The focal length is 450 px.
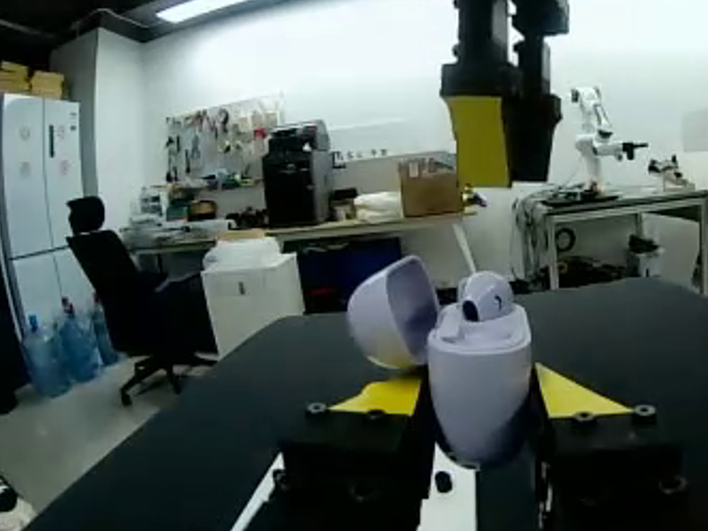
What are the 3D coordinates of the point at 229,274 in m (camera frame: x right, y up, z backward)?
(-0.650, -0.057, -2.273)

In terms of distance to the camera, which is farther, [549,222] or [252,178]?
[252,178]

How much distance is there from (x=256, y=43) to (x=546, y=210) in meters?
2.635

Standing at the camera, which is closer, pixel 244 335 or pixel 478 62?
pixel 478 62

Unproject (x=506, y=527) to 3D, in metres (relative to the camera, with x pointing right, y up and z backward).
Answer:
(0.080, -0.166, -0.235)

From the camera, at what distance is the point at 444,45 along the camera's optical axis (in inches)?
113.26

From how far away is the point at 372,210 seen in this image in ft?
8.882

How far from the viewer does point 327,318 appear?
30.08 inches

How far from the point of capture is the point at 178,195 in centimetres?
358.1

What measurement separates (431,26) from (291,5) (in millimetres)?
1193

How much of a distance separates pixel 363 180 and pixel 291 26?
4.636ft

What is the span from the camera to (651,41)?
2451 millimetres

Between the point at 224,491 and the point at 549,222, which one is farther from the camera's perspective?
the point at 549,222

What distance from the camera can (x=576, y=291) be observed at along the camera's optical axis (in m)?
0.671

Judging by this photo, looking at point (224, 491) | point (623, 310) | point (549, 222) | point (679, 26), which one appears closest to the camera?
point (224, 491)

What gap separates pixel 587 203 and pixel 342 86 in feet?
6.427

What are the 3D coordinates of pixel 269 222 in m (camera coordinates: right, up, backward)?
(-0.560, 0.263, -2.931)

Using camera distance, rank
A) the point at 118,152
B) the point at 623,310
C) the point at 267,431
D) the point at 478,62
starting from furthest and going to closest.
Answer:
the point at 118,152 → the point at 623,310 → the point at 267,431 → the point at 478,62

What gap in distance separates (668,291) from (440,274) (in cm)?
259.4

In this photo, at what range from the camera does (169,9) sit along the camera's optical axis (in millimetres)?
2879

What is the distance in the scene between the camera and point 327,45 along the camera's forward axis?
10.250ft

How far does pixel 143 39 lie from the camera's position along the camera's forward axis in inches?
143.16

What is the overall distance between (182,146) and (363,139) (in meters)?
1.642
